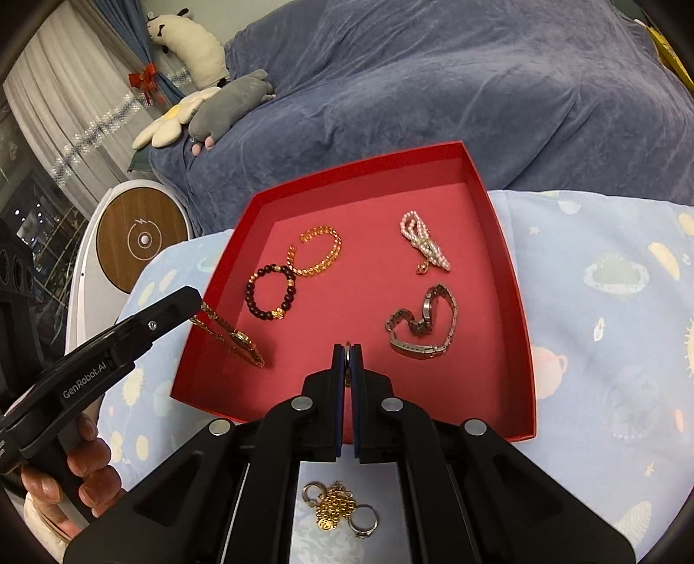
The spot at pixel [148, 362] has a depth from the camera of 0.28 m.
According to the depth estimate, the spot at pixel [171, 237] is 0.96 m from the camera.
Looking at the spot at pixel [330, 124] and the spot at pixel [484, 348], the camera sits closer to the spot at pixel [484, 348].
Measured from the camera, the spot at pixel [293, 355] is 0.21 m away.
